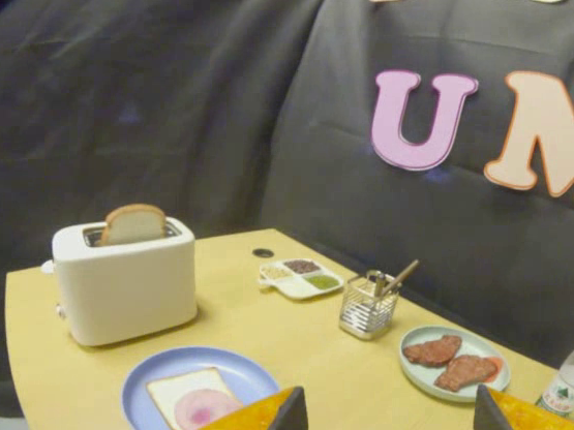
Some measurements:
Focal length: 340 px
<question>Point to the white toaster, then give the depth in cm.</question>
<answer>[125, 289], 44 cm</answer>
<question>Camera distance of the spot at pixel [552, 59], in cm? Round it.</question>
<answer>50</answer>
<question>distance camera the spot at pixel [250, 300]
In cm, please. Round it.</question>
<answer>67</answer>
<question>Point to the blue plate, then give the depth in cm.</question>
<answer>[136, 390], 36 cm</answer>
